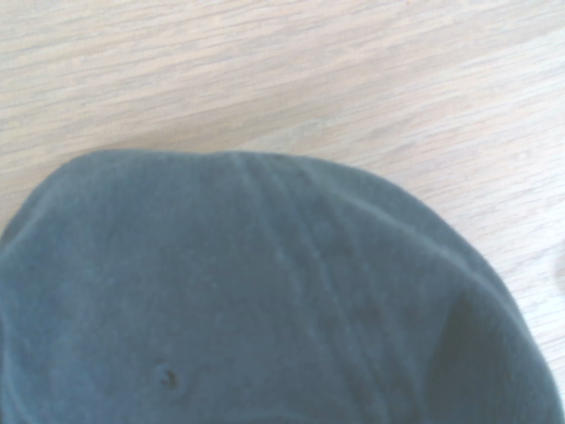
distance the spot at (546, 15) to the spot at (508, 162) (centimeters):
5.2
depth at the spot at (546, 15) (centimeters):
18.8
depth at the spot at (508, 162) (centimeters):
19.2
